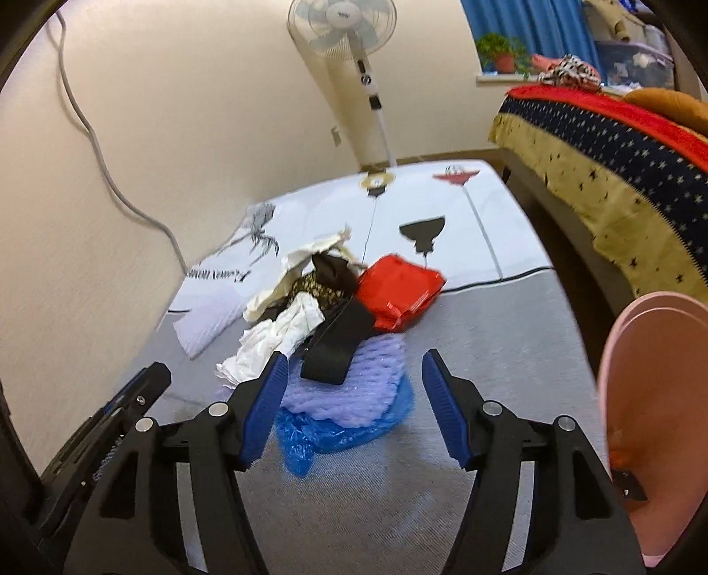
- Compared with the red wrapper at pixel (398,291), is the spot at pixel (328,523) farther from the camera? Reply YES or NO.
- NO
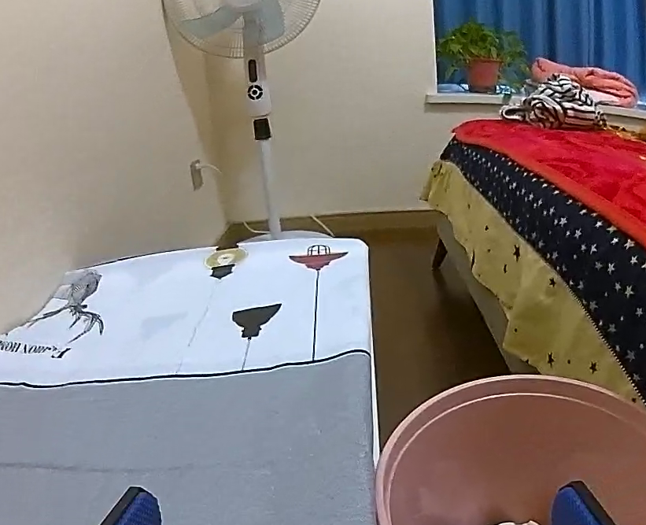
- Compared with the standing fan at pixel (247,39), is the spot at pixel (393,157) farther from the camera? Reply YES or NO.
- YES
